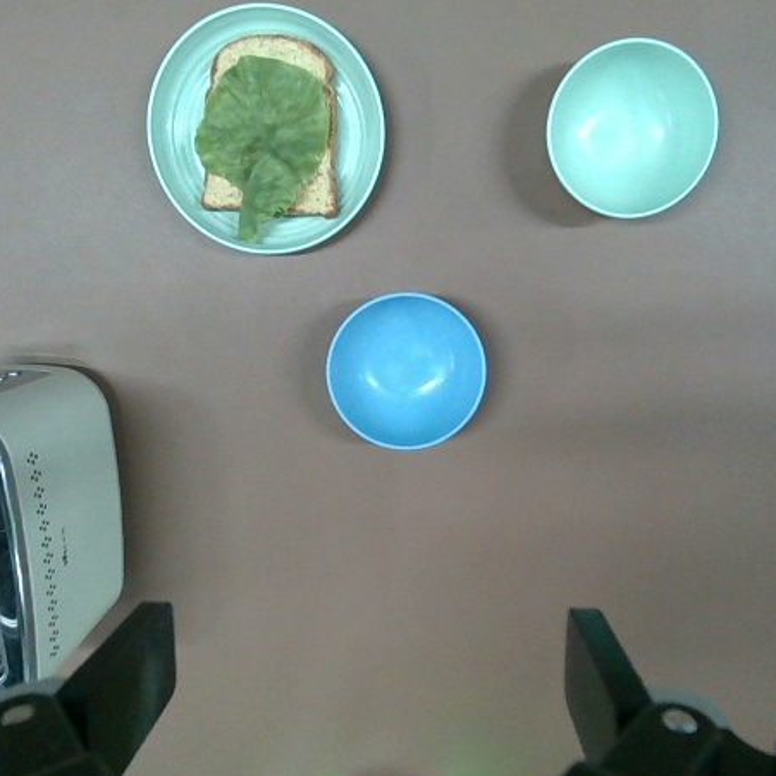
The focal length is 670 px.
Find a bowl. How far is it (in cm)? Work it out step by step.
Position in the image: (632, 128)
Edges: (633, 38), (633, 217)
Apparent size = 217 - 38 = 179 px
Physical size ≈ 13.6 cm
Depth = focal length × physical size / apparent size = 670 × 13.6 / 179 = 50.9 cm
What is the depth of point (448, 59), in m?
0.565
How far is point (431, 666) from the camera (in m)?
0.680
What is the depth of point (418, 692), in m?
0.686
